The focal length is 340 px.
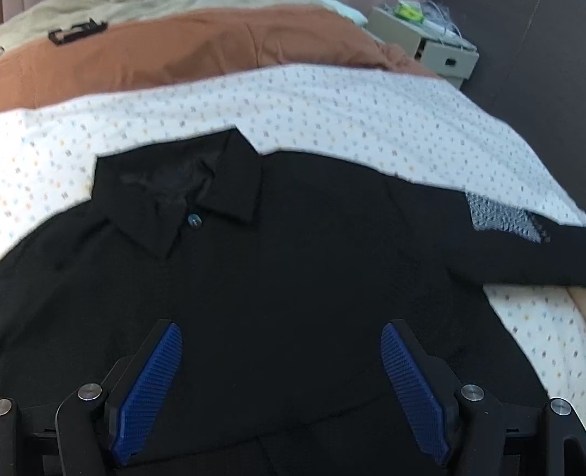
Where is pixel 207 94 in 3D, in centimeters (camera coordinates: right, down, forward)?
(-13.4, -22.9, 48.9)

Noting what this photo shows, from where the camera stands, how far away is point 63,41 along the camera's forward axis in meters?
0.429

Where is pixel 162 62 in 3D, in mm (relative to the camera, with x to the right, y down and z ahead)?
(-210, -287, 466)

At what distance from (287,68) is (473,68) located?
129.9 centimetres

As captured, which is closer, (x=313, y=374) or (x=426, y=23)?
(x=313, y=374)

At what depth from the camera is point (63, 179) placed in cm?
34.6

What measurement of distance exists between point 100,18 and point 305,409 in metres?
0.787

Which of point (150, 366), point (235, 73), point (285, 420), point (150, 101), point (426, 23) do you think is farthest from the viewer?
point (426, 23)

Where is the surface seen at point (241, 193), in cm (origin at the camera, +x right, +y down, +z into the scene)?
(-5.4, -4.7, 35.2)

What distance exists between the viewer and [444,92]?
0.692m

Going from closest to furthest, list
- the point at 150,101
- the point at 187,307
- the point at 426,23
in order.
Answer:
the point at 187,307 → the point at 150,101 → the point at 426,23

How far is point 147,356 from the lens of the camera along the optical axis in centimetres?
8.5

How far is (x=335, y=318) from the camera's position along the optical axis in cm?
29.0

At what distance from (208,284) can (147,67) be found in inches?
15.54

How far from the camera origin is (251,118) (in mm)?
471

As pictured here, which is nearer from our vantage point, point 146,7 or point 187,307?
point 187,307

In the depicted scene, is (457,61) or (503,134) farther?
(457,61)

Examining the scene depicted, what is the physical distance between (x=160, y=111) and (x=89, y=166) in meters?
0.139

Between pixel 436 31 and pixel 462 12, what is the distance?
339 millimetres

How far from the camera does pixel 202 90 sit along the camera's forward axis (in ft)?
1.620

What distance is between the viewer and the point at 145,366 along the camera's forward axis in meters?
0.081

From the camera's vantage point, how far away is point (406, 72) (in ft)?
2.307

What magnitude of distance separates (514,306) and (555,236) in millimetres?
150
